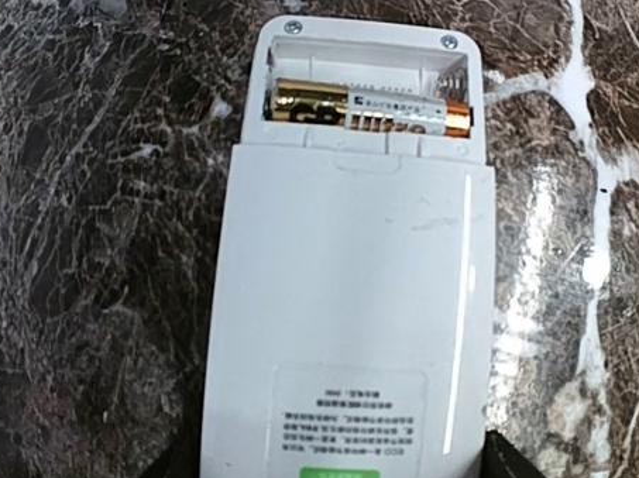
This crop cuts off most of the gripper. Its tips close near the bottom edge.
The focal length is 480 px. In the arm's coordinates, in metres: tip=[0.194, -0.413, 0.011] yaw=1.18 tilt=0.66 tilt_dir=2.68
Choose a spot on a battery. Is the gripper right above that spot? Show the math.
Battery: at (350, 107)
Spot straight below the gripper: (339, 461)
Offset right in the image ~ 0.003 m
Offset up in the image ~ 0.074 m
Image right, in the arm's axes = (cos(yaw), sin(yaw)) = (cos(1.18), sin(1.18)) = (0.381, 0.925)
Image up, in the arm's axes = (-sin(yaw), cos(yaw)) = (-0.925, 0.381)
Move = offset right * image right + offset up * image up = 0.003 * (0.381, 0.925) + 0.074 * (-0.925, 0.381) = (-0.067, 0.031) m
Target = tip + move = (0.194, -0.413) + (-0.067, 0.031) = (0.127, -0.382) m
Distance to move = sqrt((-0.067)**2 + 0.031**2) = 0.074 m
Lined up (within 0.02 m)? 0.074 >= 0.02, so no
